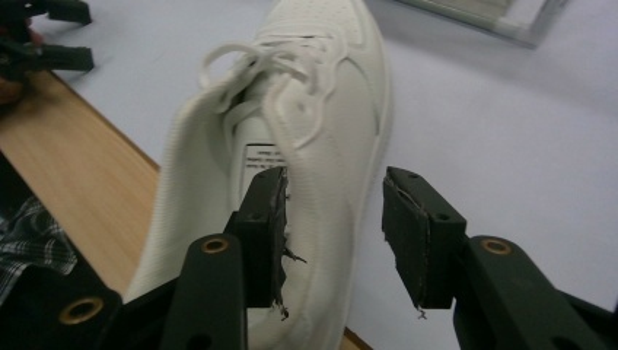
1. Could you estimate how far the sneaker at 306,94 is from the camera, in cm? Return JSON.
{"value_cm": 14.2}
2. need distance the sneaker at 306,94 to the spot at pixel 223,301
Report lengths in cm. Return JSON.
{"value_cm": 10.5}
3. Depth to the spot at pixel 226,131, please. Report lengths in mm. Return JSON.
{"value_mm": 163}
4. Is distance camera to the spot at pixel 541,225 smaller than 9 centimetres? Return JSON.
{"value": false}
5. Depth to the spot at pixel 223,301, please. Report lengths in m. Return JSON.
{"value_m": 0.055}
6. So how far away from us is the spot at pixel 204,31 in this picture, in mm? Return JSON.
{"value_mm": 317}
